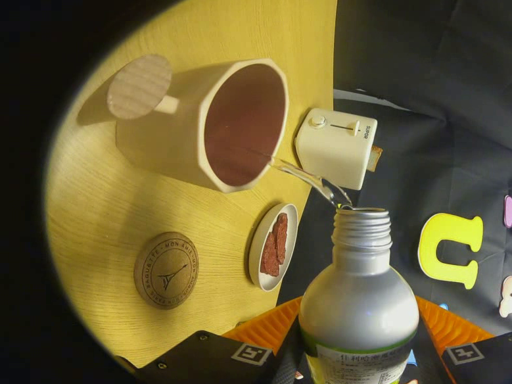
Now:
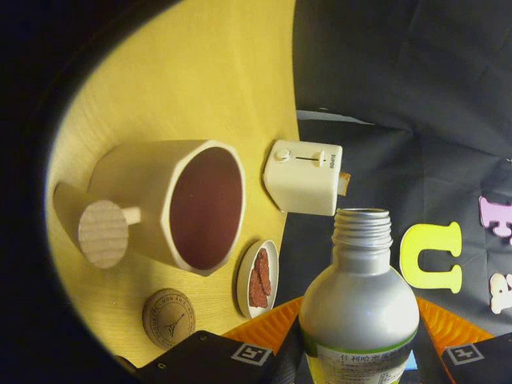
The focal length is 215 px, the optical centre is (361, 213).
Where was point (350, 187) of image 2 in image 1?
[380, 163]
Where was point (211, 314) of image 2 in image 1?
[217, 272]
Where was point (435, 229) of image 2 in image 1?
[458, 221]
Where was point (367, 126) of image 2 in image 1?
[402, 111]
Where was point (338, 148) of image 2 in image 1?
[373, 121]
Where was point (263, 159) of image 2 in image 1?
[297, 123]
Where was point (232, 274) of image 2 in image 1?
[248, 234]
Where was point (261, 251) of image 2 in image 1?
[282, 215]
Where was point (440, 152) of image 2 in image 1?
[472, 145]
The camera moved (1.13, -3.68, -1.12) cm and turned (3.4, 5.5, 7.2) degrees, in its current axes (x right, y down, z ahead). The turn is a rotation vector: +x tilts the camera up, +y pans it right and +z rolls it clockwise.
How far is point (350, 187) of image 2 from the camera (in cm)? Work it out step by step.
Same point in image 1: (380, 163)
Lens distortion: too large to triangulate
Depth ~ 87.2 cm
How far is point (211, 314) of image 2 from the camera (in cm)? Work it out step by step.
Same point in image 1: (217, 272)
Lens distortion: too large to triangulate
Depth ~ 21.4 cm
